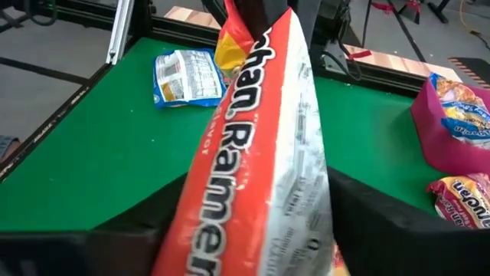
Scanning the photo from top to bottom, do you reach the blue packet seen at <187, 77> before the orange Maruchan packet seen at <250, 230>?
yes
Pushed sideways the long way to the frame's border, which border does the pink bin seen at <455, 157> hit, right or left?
left
